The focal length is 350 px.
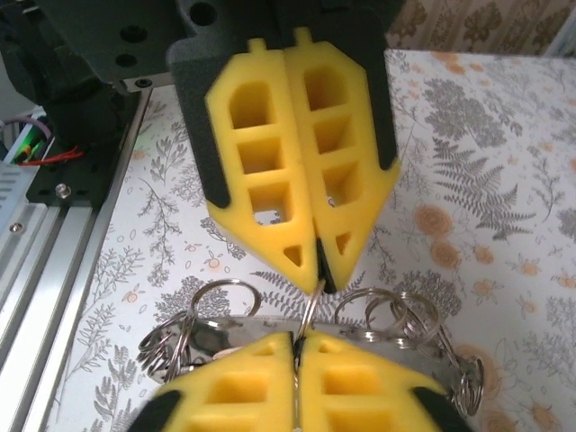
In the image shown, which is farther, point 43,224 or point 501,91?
point 501,91

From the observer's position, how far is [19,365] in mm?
252

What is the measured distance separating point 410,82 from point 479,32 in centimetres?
25.6

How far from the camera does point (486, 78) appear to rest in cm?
54.5

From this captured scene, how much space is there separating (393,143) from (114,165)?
0.36 metres

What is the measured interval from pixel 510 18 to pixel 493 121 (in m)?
0.30

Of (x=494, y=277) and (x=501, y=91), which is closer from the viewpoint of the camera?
(x=494, y=277)

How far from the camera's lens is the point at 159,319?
0.28 metres

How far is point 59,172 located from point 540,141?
22.65 inches

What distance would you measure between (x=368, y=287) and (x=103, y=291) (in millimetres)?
225

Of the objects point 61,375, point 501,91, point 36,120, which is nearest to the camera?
point 61,375

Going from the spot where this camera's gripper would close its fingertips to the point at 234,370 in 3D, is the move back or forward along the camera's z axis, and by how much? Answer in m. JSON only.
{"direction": "back", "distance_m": 0.022}

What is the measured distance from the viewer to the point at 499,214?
14.76 inches

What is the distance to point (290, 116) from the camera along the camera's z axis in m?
0.08

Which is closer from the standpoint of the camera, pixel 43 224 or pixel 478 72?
pixel 43 224

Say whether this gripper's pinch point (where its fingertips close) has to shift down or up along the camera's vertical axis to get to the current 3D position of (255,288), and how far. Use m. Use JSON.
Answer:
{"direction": "down", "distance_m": 0.026}

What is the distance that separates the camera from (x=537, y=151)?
445 millimetres

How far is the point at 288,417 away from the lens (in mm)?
56

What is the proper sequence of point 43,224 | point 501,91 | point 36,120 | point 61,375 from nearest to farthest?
point 61,375
point 43,224
point 36,120
point 501,91

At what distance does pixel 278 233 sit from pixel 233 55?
4.3 centimetres

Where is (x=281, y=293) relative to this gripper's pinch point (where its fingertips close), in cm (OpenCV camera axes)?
(-0.9, 3.1, 20.7)

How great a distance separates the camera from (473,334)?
29.1 centimetres

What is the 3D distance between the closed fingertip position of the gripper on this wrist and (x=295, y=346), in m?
0.01

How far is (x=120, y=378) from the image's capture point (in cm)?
25.1

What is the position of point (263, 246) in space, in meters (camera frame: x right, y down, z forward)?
(-0.007, 0.008, 0.088)

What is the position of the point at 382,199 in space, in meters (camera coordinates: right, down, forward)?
(0.024, -0.004, 0.092)

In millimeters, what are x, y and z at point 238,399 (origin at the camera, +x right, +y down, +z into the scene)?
(-11, 38, 73)
